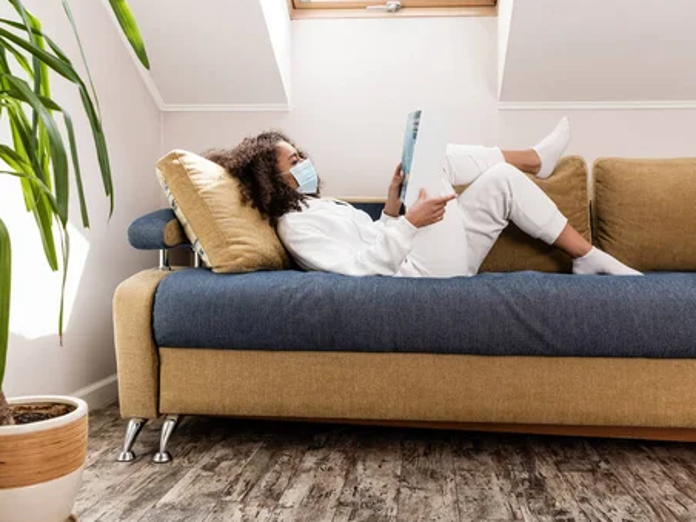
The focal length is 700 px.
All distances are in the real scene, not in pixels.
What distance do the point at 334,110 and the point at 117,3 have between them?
184 cm

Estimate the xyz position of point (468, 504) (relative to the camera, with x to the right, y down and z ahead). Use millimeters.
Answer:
(247, 495, 1433)

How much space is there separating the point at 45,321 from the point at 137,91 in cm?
107

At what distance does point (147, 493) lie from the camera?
5.04ft

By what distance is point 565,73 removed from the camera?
8.97 ft

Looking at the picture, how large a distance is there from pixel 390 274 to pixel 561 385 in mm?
522

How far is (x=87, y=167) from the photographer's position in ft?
7.65

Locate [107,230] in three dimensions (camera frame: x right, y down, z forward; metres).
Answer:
(-0.82, -0.11, 2.46)

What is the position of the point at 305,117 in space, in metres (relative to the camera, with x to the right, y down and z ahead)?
(-0.18, -0.60, 2.97)

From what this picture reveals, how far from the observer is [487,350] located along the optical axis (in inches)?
66.9

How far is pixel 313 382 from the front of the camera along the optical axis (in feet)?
5.80

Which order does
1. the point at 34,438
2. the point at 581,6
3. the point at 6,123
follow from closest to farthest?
the point at 34,438 < the point at 6,123 < the point at 581,6

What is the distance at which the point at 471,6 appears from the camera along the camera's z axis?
9.52 ft

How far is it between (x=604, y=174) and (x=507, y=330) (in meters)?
0.99

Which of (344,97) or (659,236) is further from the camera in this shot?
(344,97)

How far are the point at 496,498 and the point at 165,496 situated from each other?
0.69 meters

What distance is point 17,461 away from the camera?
1.13 meters

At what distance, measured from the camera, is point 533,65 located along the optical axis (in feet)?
8.88

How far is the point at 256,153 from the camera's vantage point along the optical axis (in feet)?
6.86

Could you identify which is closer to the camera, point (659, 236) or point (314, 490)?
point (314, 490)

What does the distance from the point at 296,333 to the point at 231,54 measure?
146 cm

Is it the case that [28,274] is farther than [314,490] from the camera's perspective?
Yes

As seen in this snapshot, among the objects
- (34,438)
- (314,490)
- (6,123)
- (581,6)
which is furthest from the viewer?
(581,6)
